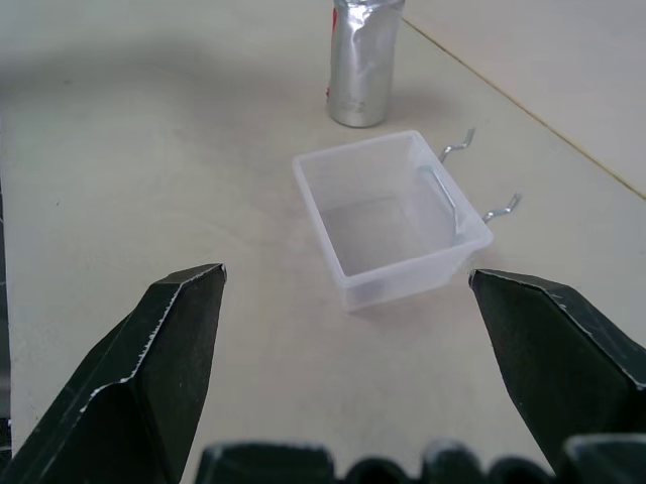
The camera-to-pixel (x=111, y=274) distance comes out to 223 mm.
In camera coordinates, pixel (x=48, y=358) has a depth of 194 mm.
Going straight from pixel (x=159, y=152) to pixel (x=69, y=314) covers 131 mm.
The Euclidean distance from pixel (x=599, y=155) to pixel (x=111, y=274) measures 331 mm.
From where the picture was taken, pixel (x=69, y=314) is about 208 mm away.
